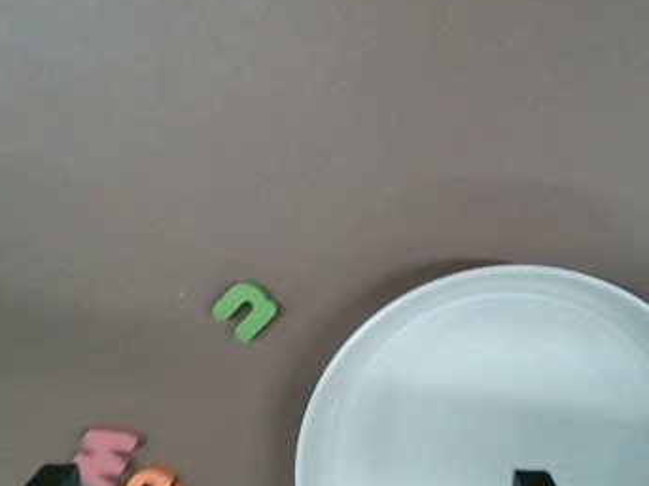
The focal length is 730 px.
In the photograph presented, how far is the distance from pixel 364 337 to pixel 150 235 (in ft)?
0.370

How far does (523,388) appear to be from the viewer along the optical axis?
341 millimetres

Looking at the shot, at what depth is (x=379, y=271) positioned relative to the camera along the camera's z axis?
1.134 ft

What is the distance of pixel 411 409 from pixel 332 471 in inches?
1.87

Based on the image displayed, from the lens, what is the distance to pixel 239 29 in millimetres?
334

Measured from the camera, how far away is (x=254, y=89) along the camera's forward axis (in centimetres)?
33.8

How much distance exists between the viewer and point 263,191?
344 millimetres

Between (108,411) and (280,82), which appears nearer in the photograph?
(280,82)

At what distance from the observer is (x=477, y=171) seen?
13.22 inches

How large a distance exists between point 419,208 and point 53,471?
0.739 ft

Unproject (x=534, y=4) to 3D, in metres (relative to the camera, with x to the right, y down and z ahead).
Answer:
(0.095, -0.108, 0.323)

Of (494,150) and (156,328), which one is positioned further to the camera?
(156,328)

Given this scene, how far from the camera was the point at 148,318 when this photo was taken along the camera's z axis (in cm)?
35.7

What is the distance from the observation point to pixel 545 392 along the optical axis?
34.0cm

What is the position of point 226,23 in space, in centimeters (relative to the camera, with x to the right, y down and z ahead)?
(-4.5, -10.1, 33.5)

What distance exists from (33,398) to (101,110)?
0.146 meters

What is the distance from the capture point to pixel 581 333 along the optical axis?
332 mm

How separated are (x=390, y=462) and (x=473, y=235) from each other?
115mm

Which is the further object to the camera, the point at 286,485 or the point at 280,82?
the point at 286,485

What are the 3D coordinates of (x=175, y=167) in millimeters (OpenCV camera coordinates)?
(-70, -36, 346)

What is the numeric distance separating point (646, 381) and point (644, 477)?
0.158 feet
